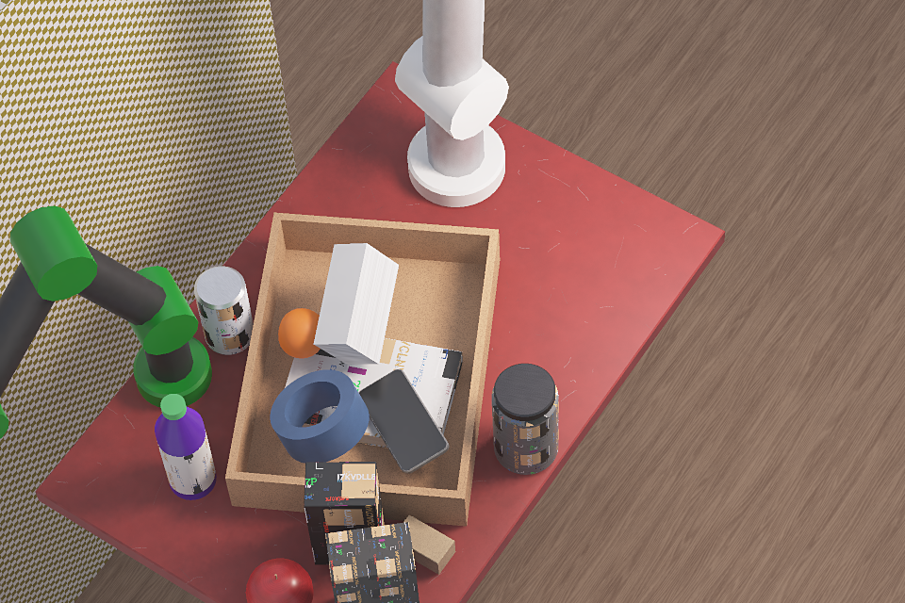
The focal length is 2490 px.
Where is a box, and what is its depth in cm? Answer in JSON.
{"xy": [372, 565], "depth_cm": 291.4}
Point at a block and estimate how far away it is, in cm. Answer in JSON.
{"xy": [356, 303], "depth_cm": 316.0}
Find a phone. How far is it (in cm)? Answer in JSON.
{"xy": [403, 421], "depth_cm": 315.7}
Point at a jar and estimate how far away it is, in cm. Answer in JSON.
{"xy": [525, 418], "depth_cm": 304.4}
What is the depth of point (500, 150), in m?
3.39
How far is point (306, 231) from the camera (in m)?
3.31
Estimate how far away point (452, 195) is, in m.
3.36
